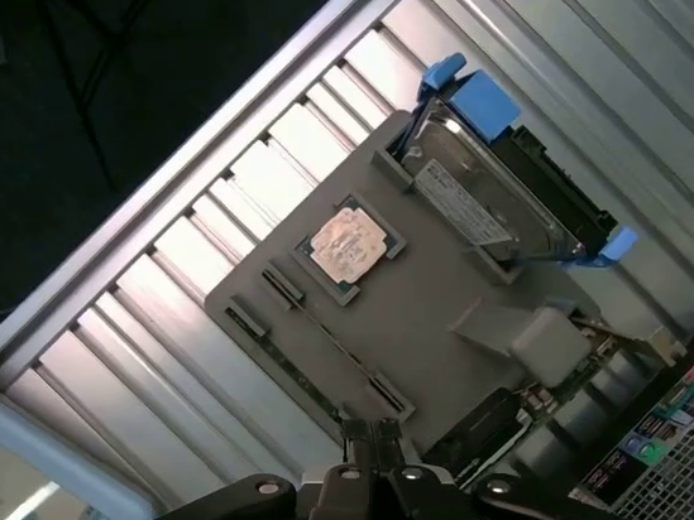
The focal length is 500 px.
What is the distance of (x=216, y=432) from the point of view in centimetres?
36.6

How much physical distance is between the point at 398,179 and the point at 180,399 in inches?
8.89

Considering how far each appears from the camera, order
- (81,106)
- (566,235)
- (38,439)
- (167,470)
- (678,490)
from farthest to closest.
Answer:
(81,106) → (167,470) → (38,439) → (678,490) → (566,235)

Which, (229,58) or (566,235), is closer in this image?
(566,235)

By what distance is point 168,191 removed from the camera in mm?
371

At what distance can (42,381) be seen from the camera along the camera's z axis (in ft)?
1.194

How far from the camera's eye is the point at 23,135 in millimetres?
1194

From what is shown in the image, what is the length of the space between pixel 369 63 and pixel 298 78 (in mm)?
54

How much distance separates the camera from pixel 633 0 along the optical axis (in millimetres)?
381

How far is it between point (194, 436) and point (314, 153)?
0.749ft

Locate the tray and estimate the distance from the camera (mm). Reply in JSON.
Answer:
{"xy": [425, 301], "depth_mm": 363}

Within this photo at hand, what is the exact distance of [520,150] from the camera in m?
0.219

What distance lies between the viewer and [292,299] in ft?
1.090

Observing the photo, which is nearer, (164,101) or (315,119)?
(315,119)

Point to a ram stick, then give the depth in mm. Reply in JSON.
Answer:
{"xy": [330, 341], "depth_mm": 360}

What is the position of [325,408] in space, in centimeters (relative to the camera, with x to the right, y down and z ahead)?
(-1.5, 10.5, 35.1)

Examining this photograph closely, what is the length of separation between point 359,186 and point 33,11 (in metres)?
1.270

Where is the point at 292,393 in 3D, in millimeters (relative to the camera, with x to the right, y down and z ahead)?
(-40, 98, 363)

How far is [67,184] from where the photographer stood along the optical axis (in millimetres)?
1184
